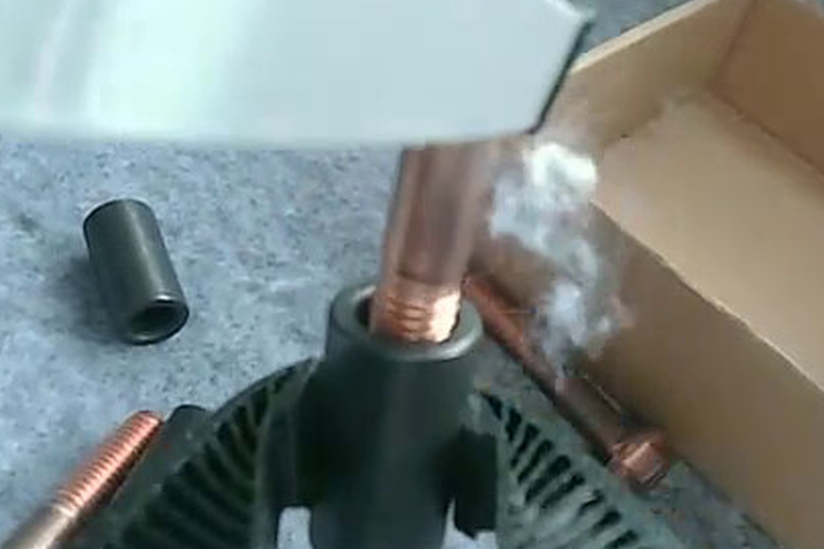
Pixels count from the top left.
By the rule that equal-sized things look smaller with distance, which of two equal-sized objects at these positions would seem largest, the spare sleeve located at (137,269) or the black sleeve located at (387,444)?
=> the black sleeve
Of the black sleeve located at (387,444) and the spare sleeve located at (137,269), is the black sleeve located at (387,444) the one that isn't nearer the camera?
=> no
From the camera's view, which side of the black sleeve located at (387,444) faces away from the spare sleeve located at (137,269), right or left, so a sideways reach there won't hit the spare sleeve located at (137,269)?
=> right
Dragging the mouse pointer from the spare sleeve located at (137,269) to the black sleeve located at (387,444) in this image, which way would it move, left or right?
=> right
